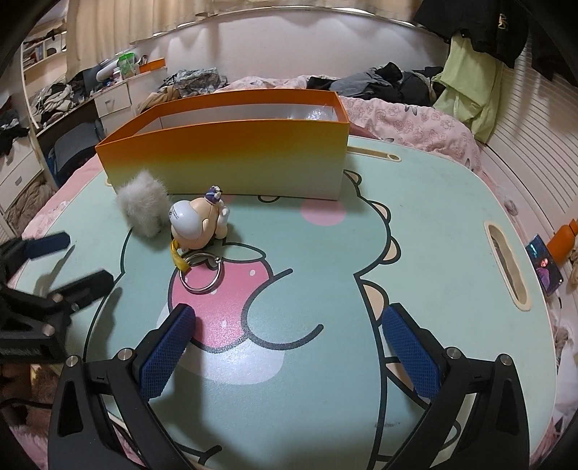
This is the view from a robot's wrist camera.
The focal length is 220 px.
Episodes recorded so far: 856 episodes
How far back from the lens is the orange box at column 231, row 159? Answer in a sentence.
The orange box at column 231, row 159 lies at roughly 0.151 meters from the camera.
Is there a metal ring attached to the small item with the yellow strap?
Yes, a metal ring is attached to it.
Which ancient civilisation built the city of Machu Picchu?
The Inca
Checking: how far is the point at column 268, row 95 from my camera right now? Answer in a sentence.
The point at column 268, row 95 appears at a camera distance of 0.212 meters.
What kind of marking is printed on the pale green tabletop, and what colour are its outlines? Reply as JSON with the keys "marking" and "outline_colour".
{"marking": "cartoon-style drawing with curved lines", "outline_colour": "black"}
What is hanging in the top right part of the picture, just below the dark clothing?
It is a piece of light green fabric.
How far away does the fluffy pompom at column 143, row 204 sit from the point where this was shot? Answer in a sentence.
The fluffy pompom at column 143, row 204 appears at a camera distance of 0.125 meters.
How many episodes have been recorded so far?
856 episodes
